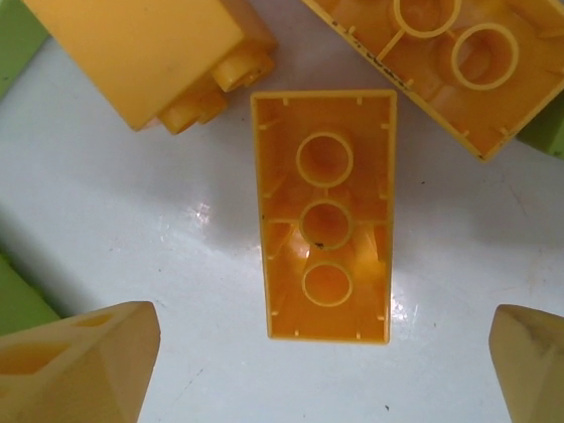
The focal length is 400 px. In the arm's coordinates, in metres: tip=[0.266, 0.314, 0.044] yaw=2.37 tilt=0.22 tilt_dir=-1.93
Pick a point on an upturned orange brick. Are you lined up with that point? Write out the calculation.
Upturned orange brick: at (324, 217)
Spot straight below the gripper: (328, 307)
Error right in the picture: about -0.002 m
Error up in the picture: about 0.023 m
Picture right, in the arm's axes = (cos(yaw), sin(yaw)) = (cos(2.37), sin(2.37)) = (-0.717, 0.697)
Picture up, in the arm's axes = (-sin(yaw), cos(yaw)) = (-0.697, -0.717)
Move = error right * picture right + error up * picture up = -0.002 * (-0.717, 0.697) + 0.023 * (-0.697, -0.717) = (-0.015, -0.018) m
Target = tip + move = (0.266, 0.314) + (-0.015, -0.018) = (0.251, 0.296) m
Distance to move = sqrt((-0.015)^2 + (-0.018)^2) = 0.023 m
Lined up (within 0.02 m)? 0.023 >= 0.02, so no
